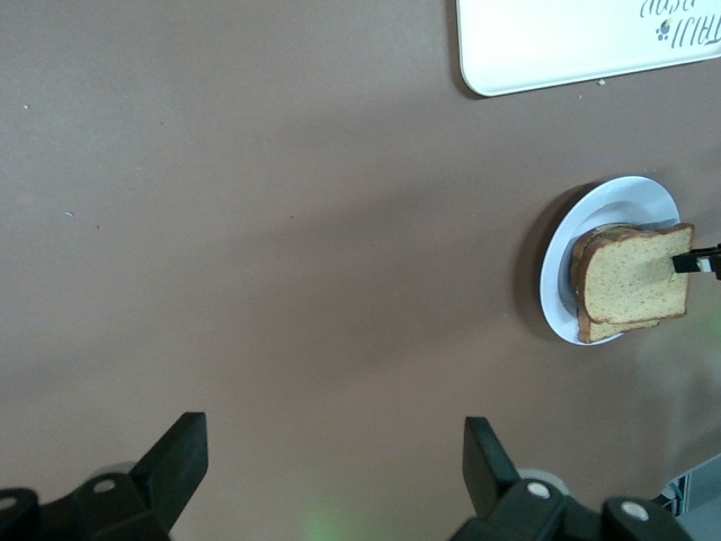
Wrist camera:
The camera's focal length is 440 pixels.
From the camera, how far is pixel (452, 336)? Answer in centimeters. 54.0 centimeters
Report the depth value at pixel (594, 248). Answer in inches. 20.6 inches
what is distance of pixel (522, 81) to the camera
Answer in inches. 18.1 inches
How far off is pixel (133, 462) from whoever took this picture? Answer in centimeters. 45.9 centimeters
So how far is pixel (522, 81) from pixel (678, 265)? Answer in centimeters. 29.5 centimeters
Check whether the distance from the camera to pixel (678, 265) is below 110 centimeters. Yes
